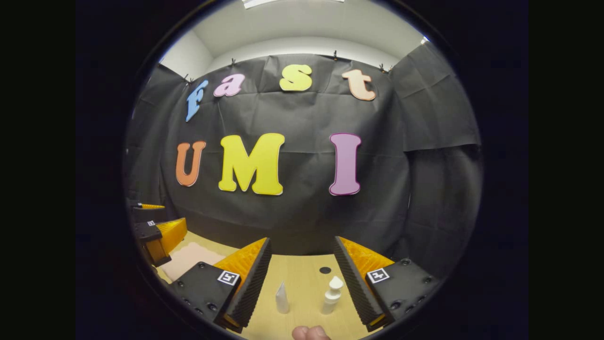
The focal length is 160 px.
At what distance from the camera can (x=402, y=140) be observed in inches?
30.47

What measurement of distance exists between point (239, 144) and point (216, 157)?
166 mm

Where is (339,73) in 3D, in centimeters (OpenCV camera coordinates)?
(25.2, -77.8, 70.2)

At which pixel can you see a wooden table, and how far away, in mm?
[306, 274], 609 mm

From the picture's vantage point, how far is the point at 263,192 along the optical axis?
2.368 ft

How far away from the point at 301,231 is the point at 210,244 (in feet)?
1.940

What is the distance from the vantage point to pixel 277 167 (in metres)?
0.715

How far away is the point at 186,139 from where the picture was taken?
0.789 metres

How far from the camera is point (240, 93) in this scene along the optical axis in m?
0.717

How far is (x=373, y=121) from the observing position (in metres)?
0.702

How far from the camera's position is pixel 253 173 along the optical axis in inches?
28.59

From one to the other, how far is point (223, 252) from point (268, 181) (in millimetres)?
538

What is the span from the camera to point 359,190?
28.78 inches

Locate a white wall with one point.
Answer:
(302, 49)

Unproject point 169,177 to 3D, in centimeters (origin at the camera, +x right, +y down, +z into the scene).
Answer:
(-91.1, -5.8, 80.8)

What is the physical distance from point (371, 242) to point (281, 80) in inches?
45.92
